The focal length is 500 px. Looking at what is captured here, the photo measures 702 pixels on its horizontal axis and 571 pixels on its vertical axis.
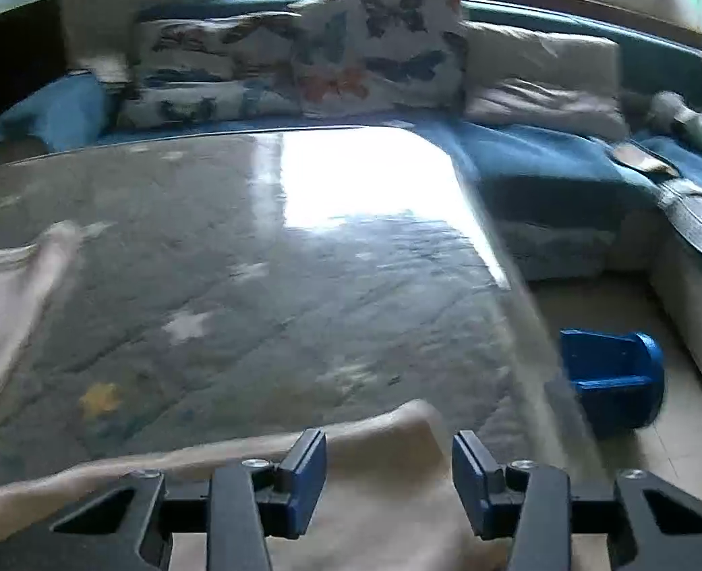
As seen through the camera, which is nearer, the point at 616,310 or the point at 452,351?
the point at 452,351

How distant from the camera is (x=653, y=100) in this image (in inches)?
61.99

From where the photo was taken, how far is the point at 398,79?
154.8 cm

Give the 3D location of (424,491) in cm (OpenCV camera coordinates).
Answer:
(2.6, 7.4, 17.0)

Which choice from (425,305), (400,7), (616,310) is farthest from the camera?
(400,7)

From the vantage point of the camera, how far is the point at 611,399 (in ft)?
2.87

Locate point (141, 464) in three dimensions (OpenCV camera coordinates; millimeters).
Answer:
(-84, 68, 176)

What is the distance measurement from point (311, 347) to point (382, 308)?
4.5 centimetres

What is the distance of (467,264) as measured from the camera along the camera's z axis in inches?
11.41

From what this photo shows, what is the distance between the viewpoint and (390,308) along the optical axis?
25.8 centimetres

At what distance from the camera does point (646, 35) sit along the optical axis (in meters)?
1.63

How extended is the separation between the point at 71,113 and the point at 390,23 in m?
1.03

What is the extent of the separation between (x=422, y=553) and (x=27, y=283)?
0.893 ft

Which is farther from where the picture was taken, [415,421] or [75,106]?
[75,106]

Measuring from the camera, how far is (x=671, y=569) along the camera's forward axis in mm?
50

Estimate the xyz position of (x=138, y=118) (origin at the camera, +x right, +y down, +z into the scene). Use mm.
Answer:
(-675, -533, 1422)

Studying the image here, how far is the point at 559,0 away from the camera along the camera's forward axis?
178.5 centimetres

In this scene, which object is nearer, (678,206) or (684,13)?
(678,206)

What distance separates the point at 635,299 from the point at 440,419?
4.535ft

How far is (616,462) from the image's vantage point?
89.2 cm

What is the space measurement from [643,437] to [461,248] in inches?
36.65

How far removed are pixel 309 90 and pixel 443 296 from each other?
1.42 m

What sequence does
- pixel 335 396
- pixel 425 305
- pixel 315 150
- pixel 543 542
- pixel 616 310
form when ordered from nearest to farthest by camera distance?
pixel 543 542 → pixel 335 396 → pixel 425 305 → pixel 315 150 → pixel 616 310
